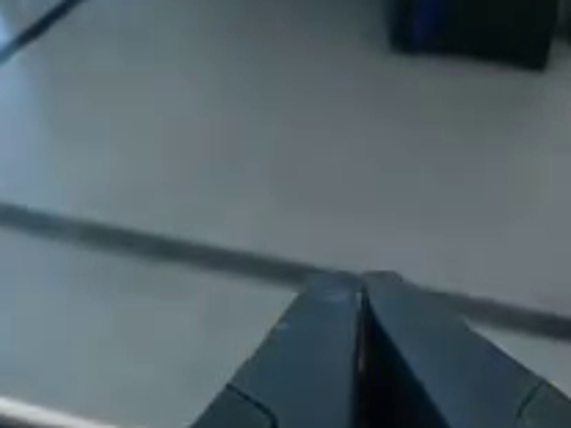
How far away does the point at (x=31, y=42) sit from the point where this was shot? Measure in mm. 2575 millimetres.
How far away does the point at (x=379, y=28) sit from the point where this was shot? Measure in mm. 2699 millimetres.
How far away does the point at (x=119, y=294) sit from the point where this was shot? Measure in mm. 1757 millimetres.
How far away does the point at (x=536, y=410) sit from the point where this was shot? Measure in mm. 72 millimetres.
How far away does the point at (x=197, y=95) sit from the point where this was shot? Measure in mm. 2357 millimetres.
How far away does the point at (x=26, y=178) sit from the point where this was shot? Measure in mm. 2044 millimetres.
